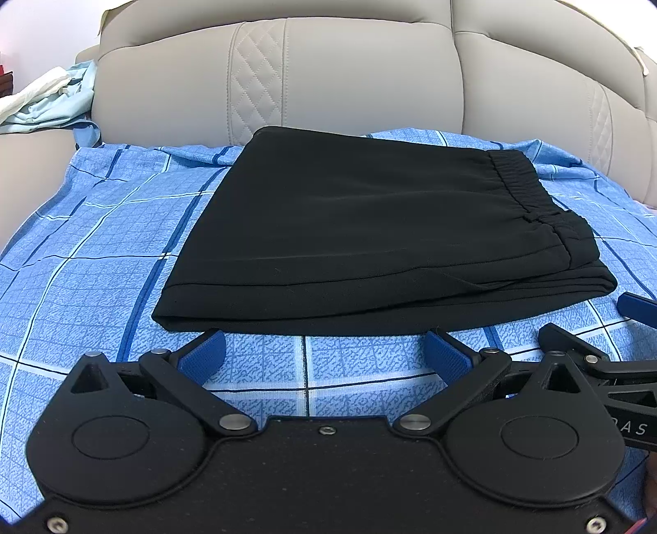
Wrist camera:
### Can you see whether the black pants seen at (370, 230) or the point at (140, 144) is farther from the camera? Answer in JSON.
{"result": "point at (140, 144)"}

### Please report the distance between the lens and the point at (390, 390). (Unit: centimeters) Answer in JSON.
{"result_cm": 13.6}

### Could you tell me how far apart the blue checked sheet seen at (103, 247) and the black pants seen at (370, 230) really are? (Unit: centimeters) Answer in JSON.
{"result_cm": 22.6}

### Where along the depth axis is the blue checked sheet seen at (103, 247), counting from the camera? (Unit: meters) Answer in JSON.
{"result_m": 0.217}

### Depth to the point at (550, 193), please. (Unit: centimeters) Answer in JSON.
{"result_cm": 32.3}

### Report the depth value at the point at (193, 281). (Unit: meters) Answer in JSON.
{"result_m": 0.155}

